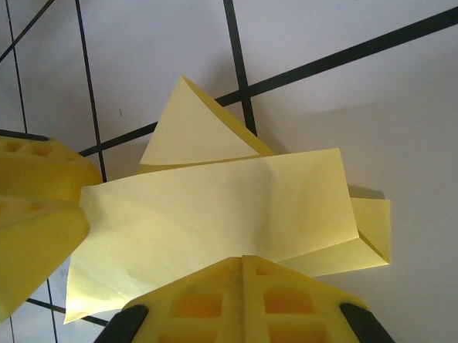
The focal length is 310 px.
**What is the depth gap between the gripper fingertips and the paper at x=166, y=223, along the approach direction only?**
2.0 cm

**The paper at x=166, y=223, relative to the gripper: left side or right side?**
Left

